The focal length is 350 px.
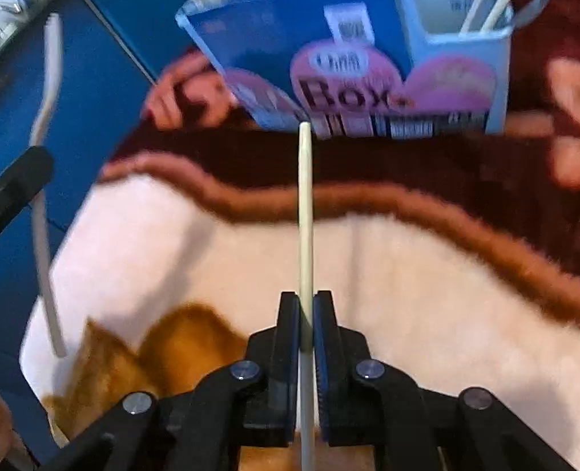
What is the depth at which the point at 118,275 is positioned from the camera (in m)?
0.253

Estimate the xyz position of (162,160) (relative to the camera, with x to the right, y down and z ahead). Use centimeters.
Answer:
(-11.4, -6.6, 29.4)

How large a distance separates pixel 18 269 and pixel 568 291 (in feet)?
2.874

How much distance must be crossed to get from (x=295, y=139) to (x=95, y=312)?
206mm

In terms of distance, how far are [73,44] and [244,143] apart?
0.545 meters

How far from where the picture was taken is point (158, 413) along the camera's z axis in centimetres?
6.9

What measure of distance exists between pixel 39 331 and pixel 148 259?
6.49 inches

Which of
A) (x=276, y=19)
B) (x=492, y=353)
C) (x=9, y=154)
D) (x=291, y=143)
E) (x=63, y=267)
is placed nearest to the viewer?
(x=492, y=353)

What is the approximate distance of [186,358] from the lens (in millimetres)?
195

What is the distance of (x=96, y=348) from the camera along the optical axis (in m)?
0.230

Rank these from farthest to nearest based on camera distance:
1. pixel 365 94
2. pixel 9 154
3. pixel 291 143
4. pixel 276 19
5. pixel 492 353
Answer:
pixel 9 154 → pixel 291 143 → pixel 365 94 → pixel 276 19 → pixel 492 353

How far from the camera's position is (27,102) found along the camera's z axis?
19.39 inches

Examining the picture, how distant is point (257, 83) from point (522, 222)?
0.561 ft

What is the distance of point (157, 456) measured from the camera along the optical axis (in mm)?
62

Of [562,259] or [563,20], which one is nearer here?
[562,259]

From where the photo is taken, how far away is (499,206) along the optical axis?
15.8cm

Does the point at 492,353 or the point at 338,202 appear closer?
the point at 492,353

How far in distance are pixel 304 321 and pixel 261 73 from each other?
0.477 feet

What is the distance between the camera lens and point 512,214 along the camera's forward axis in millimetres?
153

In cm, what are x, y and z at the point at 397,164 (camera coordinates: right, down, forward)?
(6.3, -4.1, 19.6)

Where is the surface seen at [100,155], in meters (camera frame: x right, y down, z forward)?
(-0.414, -0.167, 0.669)

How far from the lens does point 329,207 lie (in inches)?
7.87

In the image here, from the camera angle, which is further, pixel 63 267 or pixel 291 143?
pixel 63 267
